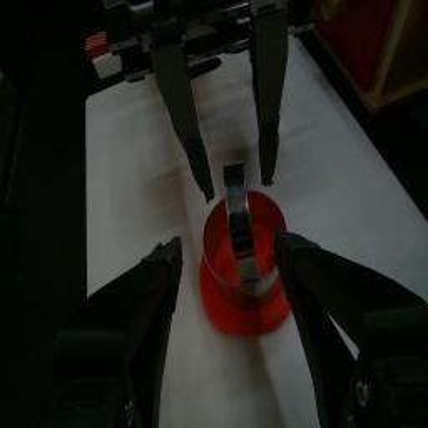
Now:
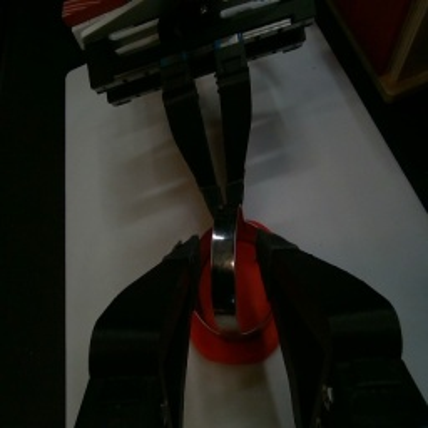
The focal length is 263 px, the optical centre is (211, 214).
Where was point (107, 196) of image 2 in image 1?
[125, 198]
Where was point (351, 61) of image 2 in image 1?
[341, 82]
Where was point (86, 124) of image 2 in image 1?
[105, 139]
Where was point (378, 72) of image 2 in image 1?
[364, 89]
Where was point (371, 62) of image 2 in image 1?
[358, 81]
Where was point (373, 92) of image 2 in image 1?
[361, 107]
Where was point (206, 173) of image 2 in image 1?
moved
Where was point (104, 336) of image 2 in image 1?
on the gripper
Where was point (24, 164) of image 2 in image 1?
[47, 174]
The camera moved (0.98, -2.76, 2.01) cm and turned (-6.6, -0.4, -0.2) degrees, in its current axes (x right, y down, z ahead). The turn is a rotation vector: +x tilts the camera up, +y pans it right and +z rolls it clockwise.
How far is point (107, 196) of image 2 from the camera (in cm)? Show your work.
Match in image 1: (125, 198)
Lens distortion: small
Without the rotation = (125, 198) rotated by (6.6, 0.4, 0.2) degrees = (126, 167)
Shift in y = 167 - 196 = -29 px
Pixels from centre = 167 - 214 = -47 px
Depth = (focal length * move down - pixels from centre * move ahead) / shift = (263 * (-2.76) - (-47) * 2.01) / (-29) = (-725.88 - (-94.47)) / (-29) = -631.41 / (-29) = 21.8 cm
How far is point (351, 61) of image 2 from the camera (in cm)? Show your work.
Match in image 1: (341, 82)
Lens distortion: small, but non-square pixels can throw off triangulation
Depth: about 22.9 cm
